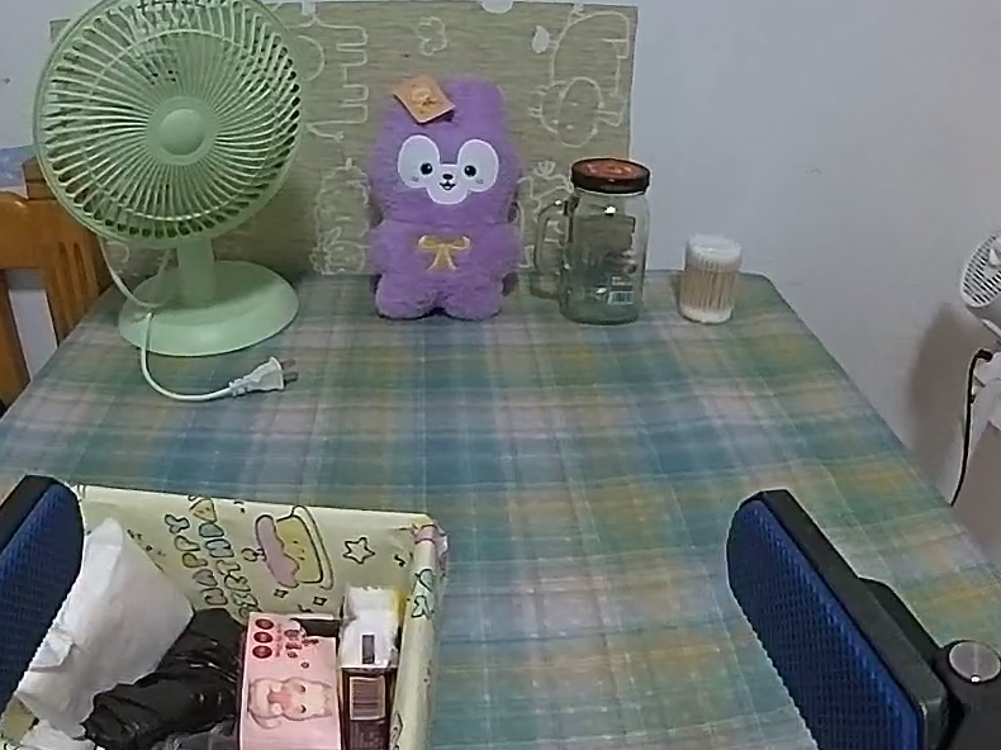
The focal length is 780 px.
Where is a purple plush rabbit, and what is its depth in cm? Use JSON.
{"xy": [439, 203], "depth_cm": 69.1}
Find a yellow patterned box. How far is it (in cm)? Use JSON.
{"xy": [255, 706], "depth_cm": 27.4}
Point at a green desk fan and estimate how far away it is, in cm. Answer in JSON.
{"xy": [179, 185], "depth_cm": 57.2}
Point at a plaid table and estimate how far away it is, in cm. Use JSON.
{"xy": [521, 451], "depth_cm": 52.9}
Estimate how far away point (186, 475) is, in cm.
50.9
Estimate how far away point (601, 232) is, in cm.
68.1
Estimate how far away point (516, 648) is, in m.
0.369
